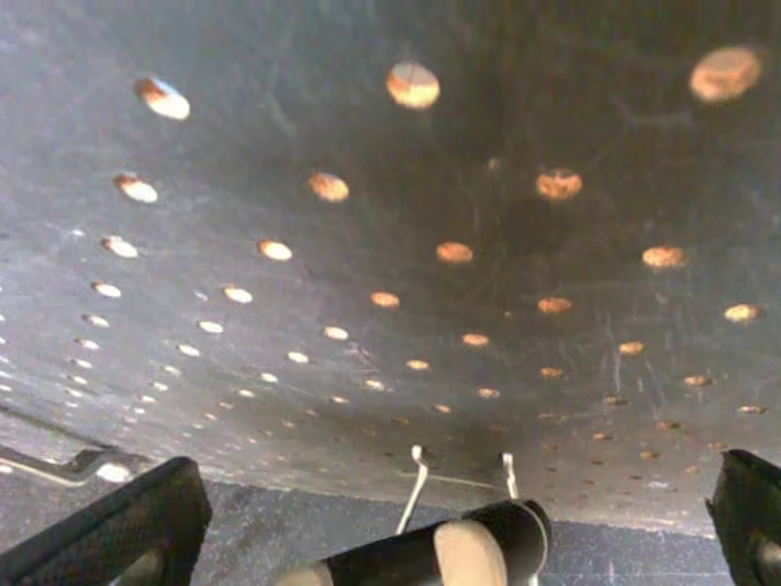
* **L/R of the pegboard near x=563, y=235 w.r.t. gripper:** right
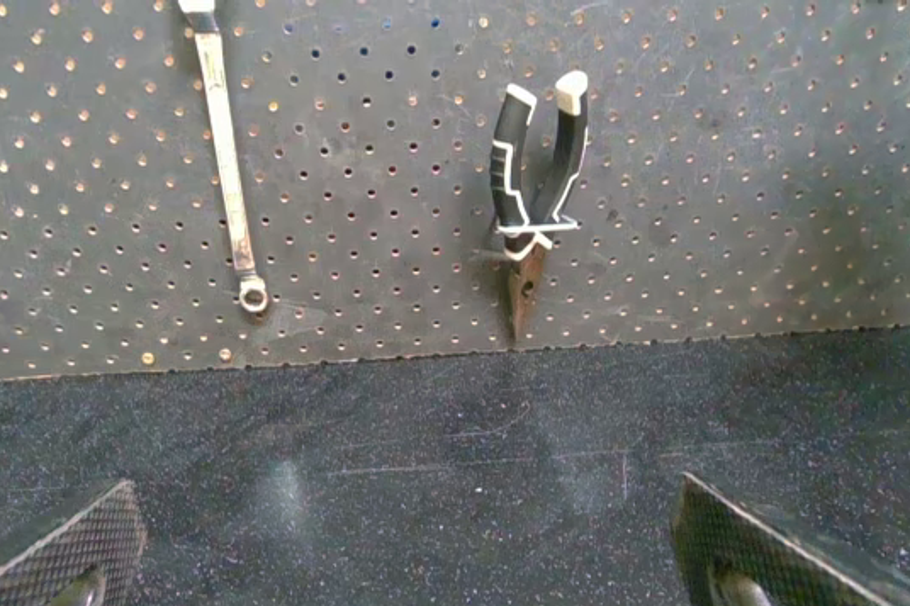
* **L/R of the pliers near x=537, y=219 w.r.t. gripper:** right
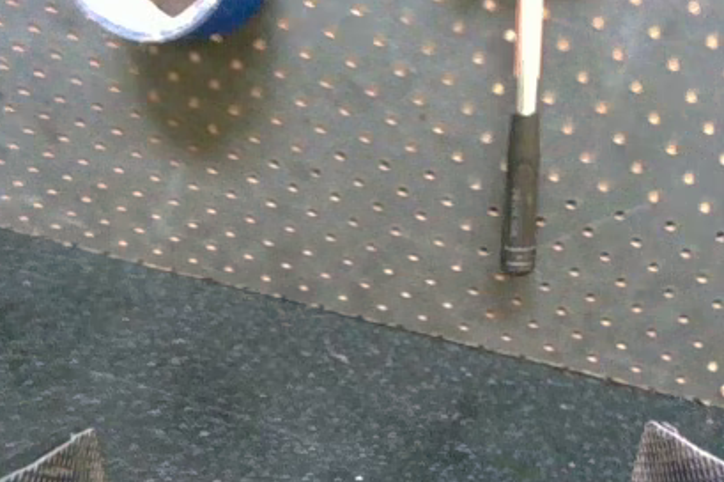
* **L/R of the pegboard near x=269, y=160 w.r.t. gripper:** left
